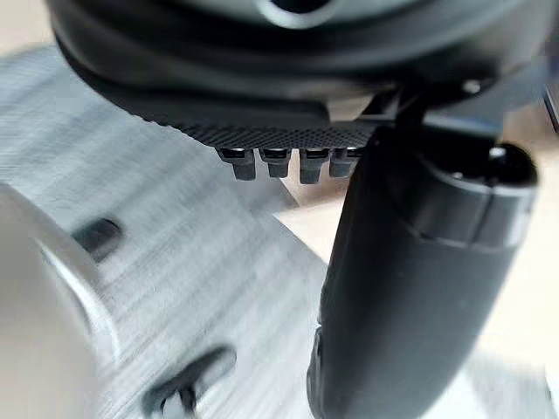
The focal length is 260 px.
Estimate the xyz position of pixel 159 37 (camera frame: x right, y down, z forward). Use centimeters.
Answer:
(-2.1, -2.9, 4.1)

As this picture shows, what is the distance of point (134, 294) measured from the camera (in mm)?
494

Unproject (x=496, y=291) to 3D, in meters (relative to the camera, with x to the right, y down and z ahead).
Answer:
(0.040, 0.014, 0.051)

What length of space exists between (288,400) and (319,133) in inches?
28.22

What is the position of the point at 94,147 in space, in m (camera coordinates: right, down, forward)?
(-0.361, -0.136, 0.478)

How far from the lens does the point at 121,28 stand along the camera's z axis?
41 millimetres

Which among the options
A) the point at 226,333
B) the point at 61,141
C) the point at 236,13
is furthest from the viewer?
the point at 226,333

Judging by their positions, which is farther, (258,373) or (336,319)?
(258,373)

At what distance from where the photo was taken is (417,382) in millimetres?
61

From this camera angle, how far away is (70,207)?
1.495 feet

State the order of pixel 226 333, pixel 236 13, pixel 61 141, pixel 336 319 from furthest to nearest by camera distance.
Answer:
pixel 226 333, pixel 61 141, pixel 336 319, pixel 236 13

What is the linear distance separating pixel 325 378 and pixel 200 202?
0.540 metres

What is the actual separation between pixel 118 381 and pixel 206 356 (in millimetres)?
156

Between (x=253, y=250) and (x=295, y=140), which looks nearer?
(x=295, y=140)

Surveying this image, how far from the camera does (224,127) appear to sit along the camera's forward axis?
6.4cm

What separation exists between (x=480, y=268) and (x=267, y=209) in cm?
59.8

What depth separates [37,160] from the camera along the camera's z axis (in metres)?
0.439

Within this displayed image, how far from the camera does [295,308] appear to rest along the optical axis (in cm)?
65.5

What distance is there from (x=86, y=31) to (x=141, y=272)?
541 mm

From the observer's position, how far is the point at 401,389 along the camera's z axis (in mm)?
62

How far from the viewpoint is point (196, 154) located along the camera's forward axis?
0.564m

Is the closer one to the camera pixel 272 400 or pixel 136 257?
pixel 136 257

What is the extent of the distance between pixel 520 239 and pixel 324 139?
4.9 centimetres
